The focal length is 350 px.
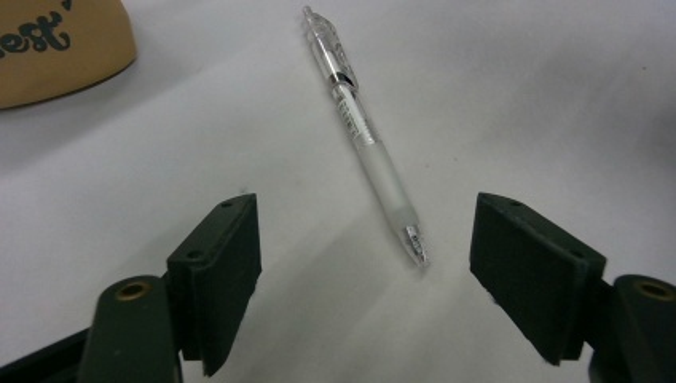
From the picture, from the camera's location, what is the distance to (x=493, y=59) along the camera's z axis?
0.664 feet

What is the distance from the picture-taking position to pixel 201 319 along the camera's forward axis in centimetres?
6.4

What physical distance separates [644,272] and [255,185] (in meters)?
0.172

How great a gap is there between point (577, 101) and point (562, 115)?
1.9 cm

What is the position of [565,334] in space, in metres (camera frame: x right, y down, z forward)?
(0.045, 0.028, 0.068)

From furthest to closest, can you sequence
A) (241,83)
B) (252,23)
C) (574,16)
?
(574,16), (252,23), (241,83)

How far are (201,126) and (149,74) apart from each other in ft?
0.134

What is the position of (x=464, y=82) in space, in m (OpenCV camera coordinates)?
(0.070, -0.060, 0.190)

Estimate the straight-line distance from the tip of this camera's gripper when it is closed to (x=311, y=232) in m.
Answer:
0.032

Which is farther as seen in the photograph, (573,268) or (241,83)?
(241,83)

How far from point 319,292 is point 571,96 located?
0.182 m

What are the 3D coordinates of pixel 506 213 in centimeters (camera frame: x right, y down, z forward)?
(4.0, 0.5, 8.3)

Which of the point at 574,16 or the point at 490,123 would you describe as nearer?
the point at 490,123

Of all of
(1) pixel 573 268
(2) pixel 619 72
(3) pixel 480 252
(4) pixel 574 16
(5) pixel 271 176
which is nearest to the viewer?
(1) pixel 573 268

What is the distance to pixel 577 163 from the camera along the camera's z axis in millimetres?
174

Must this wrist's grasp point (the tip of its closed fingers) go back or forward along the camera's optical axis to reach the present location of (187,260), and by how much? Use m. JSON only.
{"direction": "back", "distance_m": 0.050}

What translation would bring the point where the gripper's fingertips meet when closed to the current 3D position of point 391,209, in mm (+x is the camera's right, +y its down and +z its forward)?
(12, 0, 25)

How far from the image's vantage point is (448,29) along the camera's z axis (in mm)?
210

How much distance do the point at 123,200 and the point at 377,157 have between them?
0.102 metres

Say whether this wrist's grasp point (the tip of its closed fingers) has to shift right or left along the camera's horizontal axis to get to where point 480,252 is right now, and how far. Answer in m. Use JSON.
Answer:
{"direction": "right", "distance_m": 0.029}

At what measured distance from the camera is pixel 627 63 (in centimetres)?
22.0

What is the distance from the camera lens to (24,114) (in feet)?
0.474

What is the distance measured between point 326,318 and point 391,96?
0.370 feet

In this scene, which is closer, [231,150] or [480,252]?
[480,252]

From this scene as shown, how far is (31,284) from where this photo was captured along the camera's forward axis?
11.5cm

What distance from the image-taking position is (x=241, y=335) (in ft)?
0.384

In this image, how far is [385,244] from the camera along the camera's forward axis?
0.139 metres
